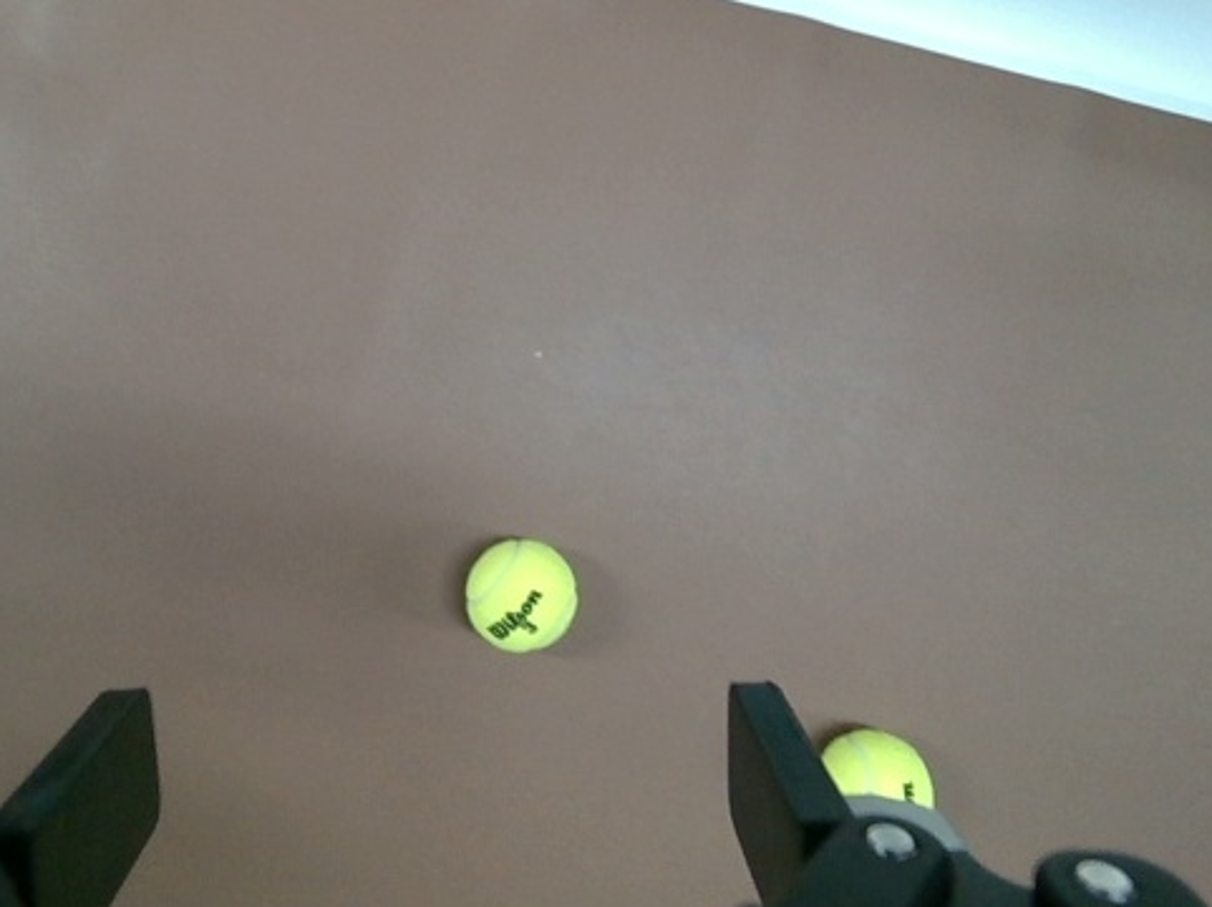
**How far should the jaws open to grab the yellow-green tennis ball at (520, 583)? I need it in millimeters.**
I'd put it at 67 mm.

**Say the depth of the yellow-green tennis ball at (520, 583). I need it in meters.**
It's about 0.596 m away.

